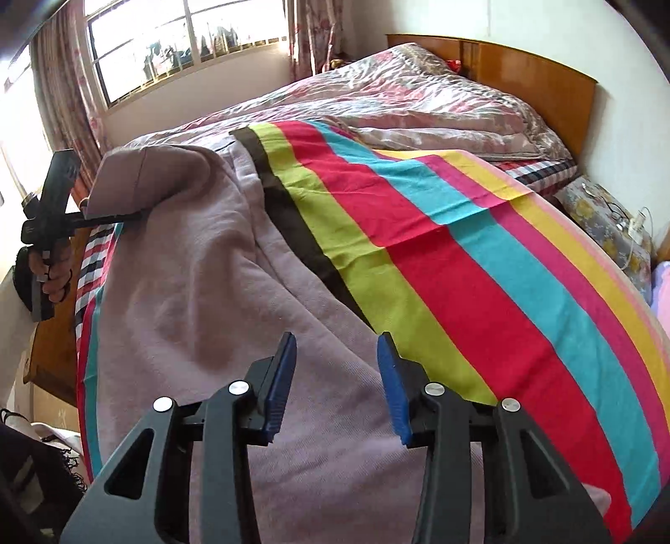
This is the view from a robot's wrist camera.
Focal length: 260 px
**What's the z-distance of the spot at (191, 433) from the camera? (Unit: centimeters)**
It's roughly 6.2 cm from the lens.

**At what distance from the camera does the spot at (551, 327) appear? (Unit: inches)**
Roughly 5.9 in.

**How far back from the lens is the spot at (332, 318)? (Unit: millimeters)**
Somewhere near 172 mm.

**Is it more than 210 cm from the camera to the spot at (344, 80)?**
No

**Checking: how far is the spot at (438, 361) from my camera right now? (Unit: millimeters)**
The spot at (438, 361) sits about 151 mm away.

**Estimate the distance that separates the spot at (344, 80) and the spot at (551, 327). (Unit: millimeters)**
They're about 1579 mm apart.

